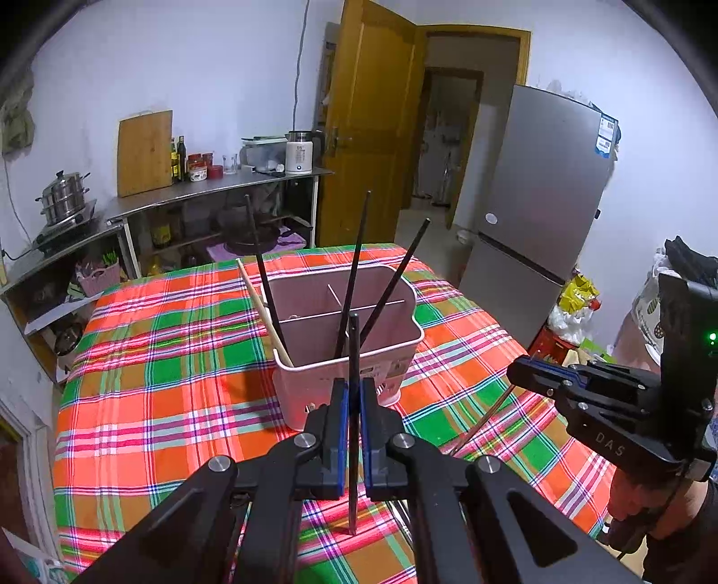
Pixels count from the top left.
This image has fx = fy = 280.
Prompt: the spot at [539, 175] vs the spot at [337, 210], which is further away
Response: The spot at [337, 210], it's more distant.

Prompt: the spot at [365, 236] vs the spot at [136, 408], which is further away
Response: The spot at [365, 236], it's more distant.

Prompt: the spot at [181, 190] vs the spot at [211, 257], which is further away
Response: The spot at [211, 257], it's more distant.

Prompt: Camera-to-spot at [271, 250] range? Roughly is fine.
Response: 1.4 m or so.

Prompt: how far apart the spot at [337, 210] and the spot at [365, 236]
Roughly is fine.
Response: I'd say 0.4 m.

